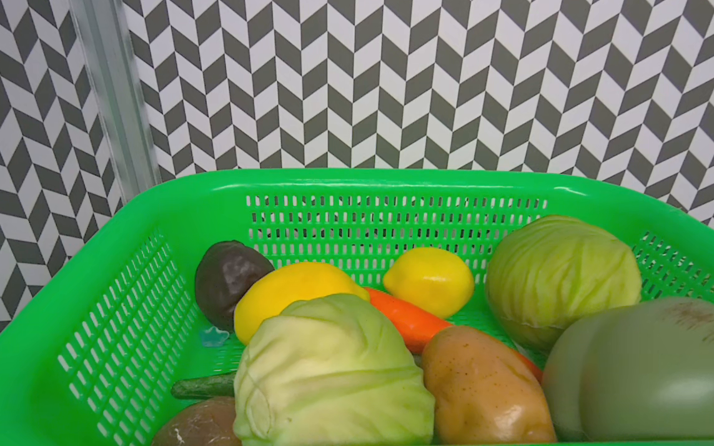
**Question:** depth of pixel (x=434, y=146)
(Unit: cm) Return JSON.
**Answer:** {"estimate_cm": 45}

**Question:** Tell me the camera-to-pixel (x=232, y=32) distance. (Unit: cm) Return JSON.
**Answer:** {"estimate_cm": 40}

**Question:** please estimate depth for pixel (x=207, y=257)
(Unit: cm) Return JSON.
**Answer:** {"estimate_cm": 31}

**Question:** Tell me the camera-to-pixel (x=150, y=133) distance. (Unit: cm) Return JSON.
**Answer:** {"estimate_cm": 44}

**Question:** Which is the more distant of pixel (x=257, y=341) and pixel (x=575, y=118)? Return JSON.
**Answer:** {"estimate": "pixel (x=575, y=118)"}

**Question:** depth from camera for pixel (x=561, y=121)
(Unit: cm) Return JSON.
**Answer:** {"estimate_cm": 44}

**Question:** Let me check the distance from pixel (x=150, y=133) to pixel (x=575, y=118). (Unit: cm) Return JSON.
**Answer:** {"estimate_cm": 42}

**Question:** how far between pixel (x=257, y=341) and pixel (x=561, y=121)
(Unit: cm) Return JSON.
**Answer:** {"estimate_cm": 37}

